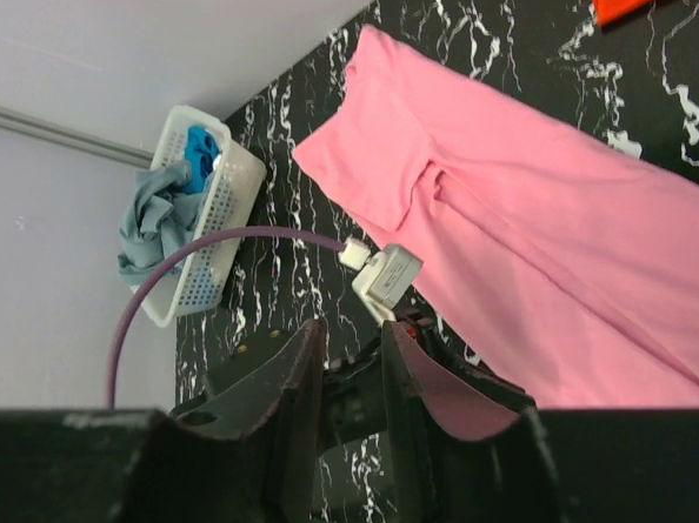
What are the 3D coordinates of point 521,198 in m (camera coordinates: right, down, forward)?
(0.171, -0.063, 0.454)

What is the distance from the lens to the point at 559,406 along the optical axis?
0.40m

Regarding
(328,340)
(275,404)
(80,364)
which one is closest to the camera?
(275,404)

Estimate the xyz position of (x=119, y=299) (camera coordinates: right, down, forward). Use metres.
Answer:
(-0.461, 0.076, 0.924)

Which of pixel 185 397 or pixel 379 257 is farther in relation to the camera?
pixel 185 397

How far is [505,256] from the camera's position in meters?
0.46

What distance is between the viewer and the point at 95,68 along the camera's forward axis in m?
0.76

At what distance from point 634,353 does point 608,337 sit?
2.2 cm

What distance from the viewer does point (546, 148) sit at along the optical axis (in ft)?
1.45

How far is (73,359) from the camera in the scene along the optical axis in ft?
2.77

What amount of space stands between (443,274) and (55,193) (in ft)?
2.58

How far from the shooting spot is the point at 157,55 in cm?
74.2

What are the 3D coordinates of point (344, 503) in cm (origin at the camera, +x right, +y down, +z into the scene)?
(-0.7, 30.2, 56.7)

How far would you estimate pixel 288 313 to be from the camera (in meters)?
0.70

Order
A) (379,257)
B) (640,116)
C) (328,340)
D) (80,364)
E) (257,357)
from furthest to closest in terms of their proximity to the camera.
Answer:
1. (80,364)
2. (328,340)
3. (640,116)
4. (379,257)
5. (257,357)

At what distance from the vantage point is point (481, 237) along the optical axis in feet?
1.57

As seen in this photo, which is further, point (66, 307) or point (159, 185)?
point (66, 307)

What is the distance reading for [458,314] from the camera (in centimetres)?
48.2

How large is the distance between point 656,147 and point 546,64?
14.4 cm

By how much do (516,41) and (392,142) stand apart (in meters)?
0.18

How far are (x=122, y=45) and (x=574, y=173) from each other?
0.68 m

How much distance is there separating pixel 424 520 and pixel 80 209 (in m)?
1.02

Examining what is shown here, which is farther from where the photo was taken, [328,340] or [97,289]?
[97,289]
